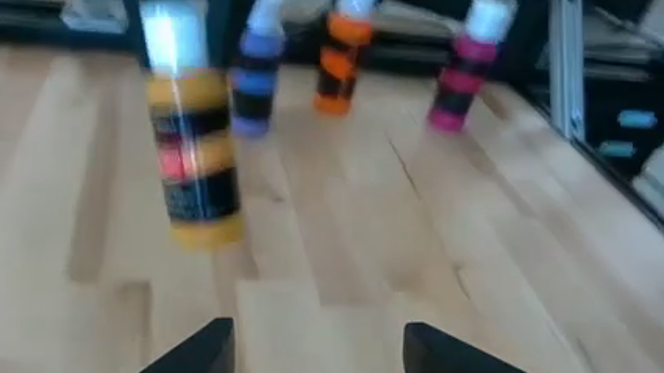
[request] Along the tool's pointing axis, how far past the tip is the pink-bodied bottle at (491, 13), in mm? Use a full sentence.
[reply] The along-axis distance from the fingertips to the pink-bodied bottle at (491, 13) works out to 321 millimetres.
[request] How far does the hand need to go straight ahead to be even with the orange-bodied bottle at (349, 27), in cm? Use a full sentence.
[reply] The forward distance from the fingertips along the gripper's axis to the orange-bodied bottle at (349, 27) is 31.9 centimetres.
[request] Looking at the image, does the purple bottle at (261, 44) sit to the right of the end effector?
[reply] no
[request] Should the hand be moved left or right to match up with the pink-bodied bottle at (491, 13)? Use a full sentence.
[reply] From the hand's current position, the pink-bodied bottle at (491, 13) is to the right.
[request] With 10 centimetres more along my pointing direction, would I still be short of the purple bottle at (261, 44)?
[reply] yes
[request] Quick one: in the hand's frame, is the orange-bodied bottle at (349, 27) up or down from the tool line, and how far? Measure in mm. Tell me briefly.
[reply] The gripper should go 86 millimetres up.
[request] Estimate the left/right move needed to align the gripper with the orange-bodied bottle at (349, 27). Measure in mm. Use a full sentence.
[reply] The off-center distance of the orange-bodied bottle at (349, 27) from the gripper centerline is 45 millimetres to the right.
